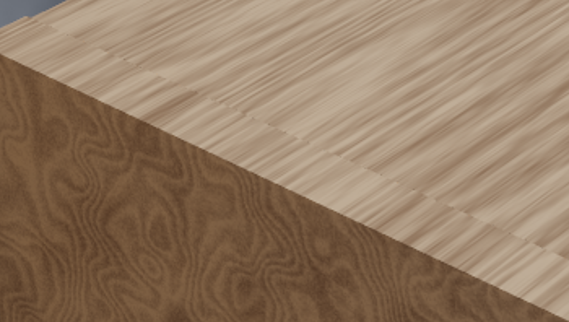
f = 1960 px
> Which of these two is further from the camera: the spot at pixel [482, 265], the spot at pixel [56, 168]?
I think the spot at pixel [56, 168].
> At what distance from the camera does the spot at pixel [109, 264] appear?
I'd say 33 centimeters.
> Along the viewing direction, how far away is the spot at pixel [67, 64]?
About 32 centimeters.
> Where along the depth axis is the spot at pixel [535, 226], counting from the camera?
The spot at pixel [535, 226] sits about 28 centimeters away.
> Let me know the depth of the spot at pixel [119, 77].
Its depth is about 32 centimeters.
